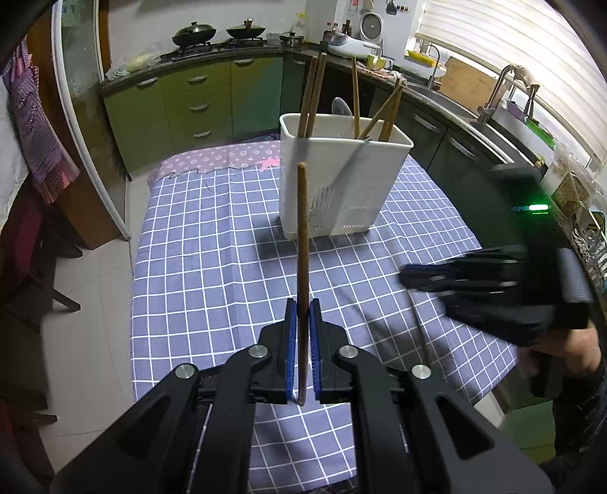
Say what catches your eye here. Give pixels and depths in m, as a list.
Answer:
- chopsticks (315, 96): 0.155 m
- checked tablecloth (213, 243): 0.307 m
- white holder (364, 182): 0.255 m

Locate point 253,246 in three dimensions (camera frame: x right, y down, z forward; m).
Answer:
(-0.065, -0.004, 0.312)

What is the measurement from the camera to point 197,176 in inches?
15.19

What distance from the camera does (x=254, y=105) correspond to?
4.923 ft

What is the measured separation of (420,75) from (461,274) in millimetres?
1524

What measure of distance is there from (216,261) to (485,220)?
890 mm

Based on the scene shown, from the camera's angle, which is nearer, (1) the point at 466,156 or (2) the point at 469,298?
(2) the point at 469,298

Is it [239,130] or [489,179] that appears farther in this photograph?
[239,130]

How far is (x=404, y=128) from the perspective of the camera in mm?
835

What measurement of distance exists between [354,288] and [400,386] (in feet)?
0.761

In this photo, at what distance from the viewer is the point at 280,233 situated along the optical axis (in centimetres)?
32.8

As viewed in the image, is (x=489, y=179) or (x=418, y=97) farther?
(x=418, y=97)

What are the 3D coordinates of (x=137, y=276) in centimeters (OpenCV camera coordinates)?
(-22.4, 3.7, 26.1)

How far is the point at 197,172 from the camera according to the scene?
39.4 centimetres

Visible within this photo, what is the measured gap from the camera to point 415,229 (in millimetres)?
366

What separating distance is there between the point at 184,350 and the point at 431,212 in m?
0.463

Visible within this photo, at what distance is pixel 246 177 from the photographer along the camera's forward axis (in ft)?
1.290

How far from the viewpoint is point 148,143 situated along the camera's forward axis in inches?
49.36
